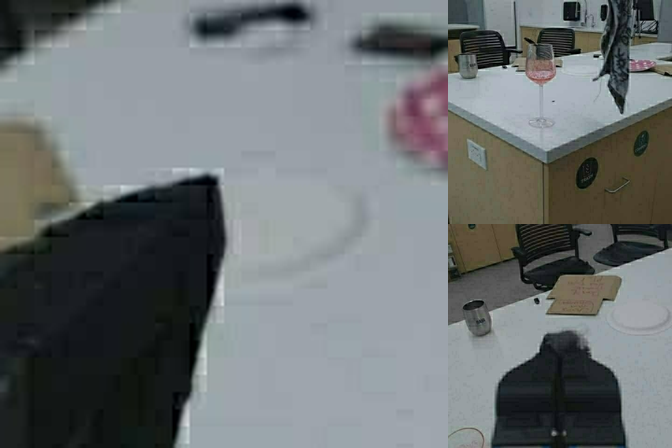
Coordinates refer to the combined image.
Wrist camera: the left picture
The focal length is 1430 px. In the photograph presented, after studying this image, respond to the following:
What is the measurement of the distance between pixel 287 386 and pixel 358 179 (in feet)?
0.954

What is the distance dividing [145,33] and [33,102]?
0.632 ft

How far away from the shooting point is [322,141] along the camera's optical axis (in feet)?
3.984

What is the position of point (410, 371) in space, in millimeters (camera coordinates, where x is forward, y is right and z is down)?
(889, 116, 93)

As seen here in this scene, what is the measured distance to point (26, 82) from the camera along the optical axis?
4.634 feet

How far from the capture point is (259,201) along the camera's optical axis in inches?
43.74

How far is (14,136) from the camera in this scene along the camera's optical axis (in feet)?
4.132

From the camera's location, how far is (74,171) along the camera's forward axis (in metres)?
1.215

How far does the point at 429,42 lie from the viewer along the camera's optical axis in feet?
4.482

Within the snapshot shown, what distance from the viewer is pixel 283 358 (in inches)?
36.19

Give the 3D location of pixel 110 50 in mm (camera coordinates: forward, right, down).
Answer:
(1473, -115, -178)

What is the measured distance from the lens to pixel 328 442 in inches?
32.86

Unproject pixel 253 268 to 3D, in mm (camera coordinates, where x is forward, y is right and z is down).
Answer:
(1021, 21, 31)

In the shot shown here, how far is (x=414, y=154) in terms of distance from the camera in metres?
1.170
